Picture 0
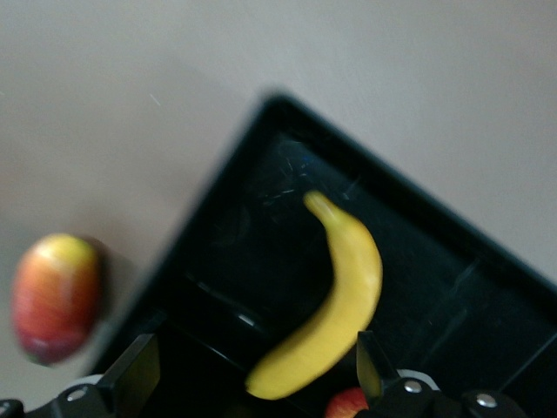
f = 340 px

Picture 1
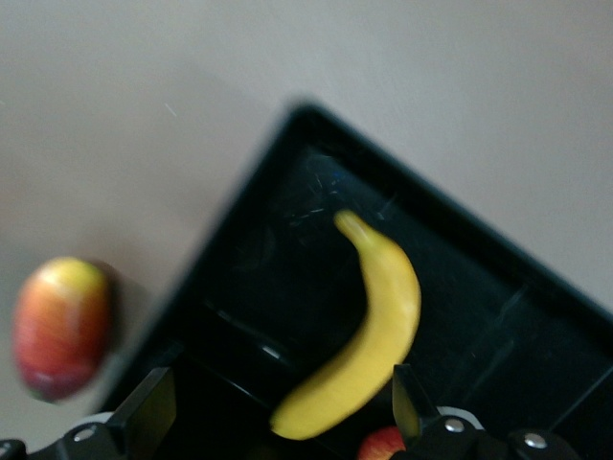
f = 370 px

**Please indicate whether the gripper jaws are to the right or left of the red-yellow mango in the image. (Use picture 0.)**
Right.

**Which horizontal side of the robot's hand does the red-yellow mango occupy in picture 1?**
Left.

